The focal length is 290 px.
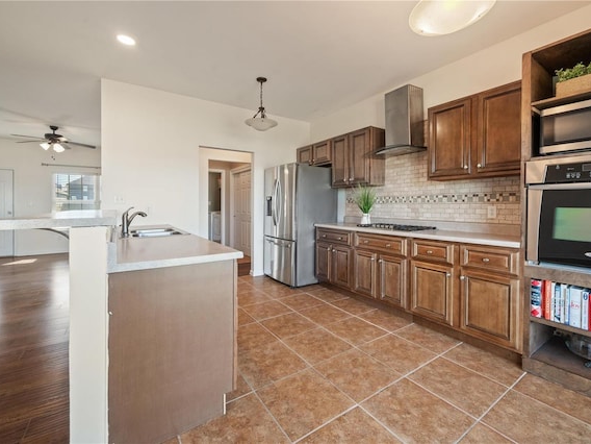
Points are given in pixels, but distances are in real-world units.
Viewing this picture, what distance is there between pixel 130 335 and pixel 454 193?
312cm

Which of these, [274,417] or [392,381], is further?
[392,381]

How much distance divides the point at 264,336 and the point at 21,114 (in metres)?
5.63

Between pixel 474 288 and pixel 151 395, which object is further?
pixel 474 288

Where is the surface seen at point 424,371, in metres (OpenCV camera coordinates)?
(0.90, 1.04, 1.98)

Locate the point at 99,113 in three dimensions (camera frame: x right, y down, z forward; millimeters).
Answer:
(-3268, -1817, 4948)

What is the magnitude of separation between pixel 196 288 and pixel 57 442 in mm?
984

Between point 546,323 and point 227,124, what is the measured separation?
168 inches

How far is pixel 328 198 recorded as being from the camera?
4359 millimetres

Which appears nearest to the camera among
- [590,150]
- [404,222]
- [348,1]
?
[590,150]

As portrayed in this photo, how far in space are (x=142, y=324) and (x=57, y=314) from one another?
2591mm

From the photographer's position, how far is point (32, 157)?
671 cm

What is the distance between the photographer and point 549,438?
1371 mm

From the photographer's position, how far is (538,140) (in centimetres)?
198

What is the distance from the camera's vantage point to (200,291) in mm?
1526

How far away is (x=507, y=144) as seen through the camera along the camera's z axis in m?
2.32

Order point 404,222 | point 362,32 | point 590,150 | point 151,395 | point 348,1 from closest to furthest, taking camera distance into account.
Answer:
point 151,395, point 590,150, point 348,1, point 362,32, point 404,222

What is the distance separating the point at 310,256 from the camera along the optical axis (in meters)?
4.16

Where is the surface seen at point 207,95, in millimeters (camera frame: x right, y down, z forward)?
(-1201, -1738, 4014)

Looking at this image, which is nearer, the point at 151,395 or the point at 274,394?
the point at 151,395

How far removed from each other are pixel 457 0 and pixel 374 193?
276cm

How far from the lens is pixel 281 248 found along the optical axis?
4296 millimetres

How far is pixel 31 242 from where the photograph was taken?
6834 mm
